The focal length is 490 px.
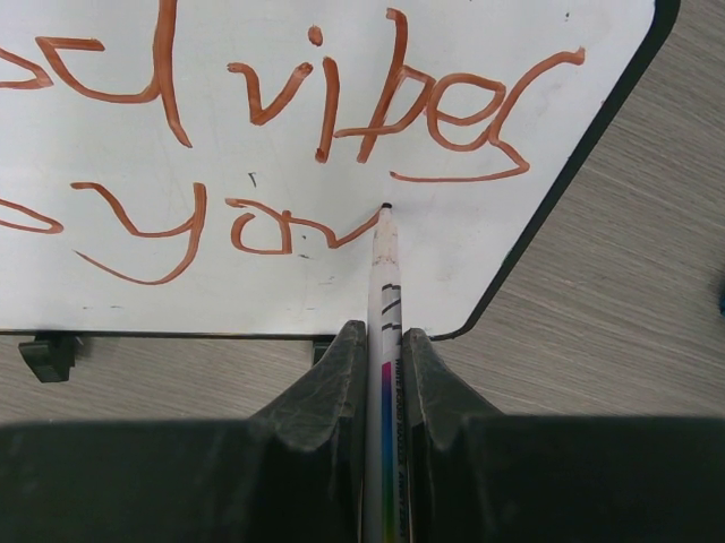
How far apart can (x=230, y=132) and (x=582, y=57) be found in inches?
3.98

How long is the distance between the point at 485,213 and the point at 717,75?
241 millimetres

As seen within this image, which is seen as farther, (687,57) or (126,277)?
(687,57)

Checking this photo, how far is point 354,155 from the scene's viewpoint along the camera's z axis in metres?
0.156

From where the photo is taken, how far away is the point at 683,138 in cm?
30.1

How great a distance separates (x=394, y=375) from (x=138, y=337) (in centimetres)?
19.2

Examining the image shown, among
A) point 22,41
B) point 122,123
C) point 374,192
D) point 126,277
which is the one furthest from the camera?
point 126,277

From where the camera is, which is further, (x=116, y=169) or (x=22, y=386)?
(x=22, y=386)

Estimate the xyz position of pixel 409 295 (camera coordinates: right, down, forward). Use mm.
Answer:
(23, 12, 231)

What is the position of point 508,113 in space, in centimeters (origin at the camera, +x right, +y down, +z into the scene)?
(4.3, -4.7, 14.3)

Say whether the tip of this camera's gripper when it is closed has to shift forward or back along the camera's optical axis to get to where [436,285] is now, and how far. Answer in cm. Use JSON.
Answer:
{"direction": "forward", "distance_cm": 7.5}

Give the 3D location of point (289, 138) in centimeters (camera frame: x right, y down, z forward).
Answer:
(-2.2, -4.0, 15.0)

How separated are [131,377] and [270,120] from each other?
0.207 metres

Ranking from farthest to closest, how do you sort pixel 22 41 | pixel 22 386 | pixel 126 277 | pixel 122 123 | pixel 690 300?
pixel 690 300 > pixel 22 386 > pixel 126 277 > pixel 122 123 > pixel 22 41

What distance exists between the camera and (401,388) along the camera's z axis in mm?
116

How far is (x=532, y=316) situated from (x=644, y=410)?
11.2 centimetres

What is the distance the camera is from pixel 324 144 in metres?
0.152

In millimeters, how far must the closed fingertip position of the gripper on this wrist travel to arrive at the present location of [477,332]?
171

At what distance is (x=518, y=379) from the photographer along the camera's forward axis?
31.3cm

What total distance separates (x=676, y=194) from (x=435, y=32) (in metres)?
0.264

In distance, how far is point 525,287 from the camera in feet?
0.999

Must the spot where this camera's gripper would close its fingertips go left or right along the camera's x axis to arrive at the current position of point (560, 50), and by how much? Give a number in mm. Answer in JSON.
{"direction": "right", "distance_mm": 44}

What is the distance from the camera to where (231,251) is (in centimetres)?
20.0

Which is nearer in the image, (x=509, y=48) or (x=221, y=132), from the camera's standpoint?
(x=509, y=48)

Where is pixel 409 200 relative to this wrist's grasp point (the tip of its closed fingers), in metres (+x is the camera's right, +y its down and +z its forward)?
(0.010, -0.045, 0.026)

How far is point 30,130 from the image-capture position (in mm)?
147

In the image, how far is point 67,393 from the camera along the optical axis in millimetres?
287
